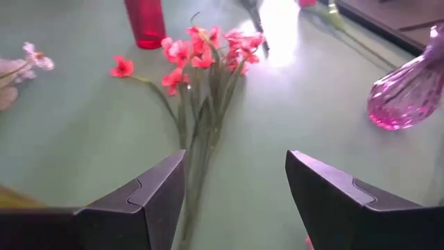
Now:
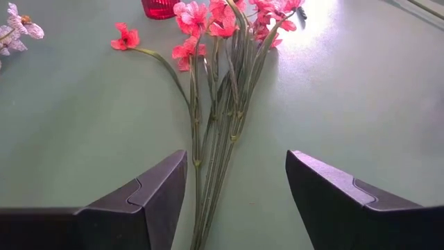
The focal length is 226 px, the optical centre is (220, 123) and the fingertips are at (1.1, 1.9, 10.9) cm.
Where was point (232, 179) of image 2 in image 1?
[212, 181]
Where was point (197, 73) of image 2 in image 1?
[183, 97]
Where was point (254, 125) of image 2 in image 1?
[228, 138]
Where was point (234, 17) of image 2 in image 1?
[211, 52]
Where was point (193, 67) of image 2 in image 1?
[179, 92]
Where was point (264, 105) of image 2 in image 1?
[236, 122]
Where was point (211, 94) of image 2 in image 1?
[194, 114]
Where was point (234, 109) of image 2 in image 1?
[211, 126]
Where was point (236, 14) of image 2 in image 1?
[212, 49]
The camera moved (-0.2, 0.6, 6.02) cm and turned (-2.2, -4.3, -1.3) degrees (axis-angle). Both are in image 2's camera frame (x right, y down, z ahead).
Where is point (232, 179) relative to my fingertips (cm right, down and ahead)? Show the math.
Match in image 1: (212, 181)
Lens distortion: small
Corrected for the turn = (212, 181) rotated by (2.2, 4.3, 1.3) degrees = (228, 172)
Disparity in y = 172 - 179 = -7 px, too small to triangulate
Depth ≈ 16.0 cm
Right of the camera = (x - centre x) · depth / focal length = (232 - 220) · 16.0 / 226 = 0.8 cm
Down from the camera = (y - centre y) · depth / focal length = (179 - 123) · 16.0 / 226 = 4.0 cm
From the fingertips = (right, down, depth) - fingertips = (0.8, 4.0, 16.0) - (1.1, 1.9, 10.9) = (-0.3, 2.1, 5.1) cm
Between the fingers? no
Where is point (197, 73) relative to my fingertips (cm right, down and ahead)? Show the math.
Match in image 1: (183, 97)
Lens distortion: small
Corrected for the turn = (183, 97) rotated by (2.2, 4.3, 1.3) degrees = (201, 88)
Disparity in y = 88 - 73 = 15 px
Pixels from centre = 88 - 123 = -35 px
Depth = (focal length · move down - pixels from centre · move ahead) / disparity = (226 · 0.6 - (-35) · 6.02) / 15 = (135.6 - (-210.7)) / 15 = 346.3 / 15 = 23.1 cm
Right of the camera = (x - centre x) · depth / focal length = (197 - 220) · 23.1 / 226 = -2.4 cm
Down from the camera = (y - centre y) · depth / focal length = (73 - 123) · 23.1 / 226 = -5.1 cm
From the fingertips = (right, down, depth) - fingertips = (-2.4, -5.1, 23.1) - (1.1, 1.9, 10.9) = (-3.5, -7.0, 12.2) cm
Between the fingers? no
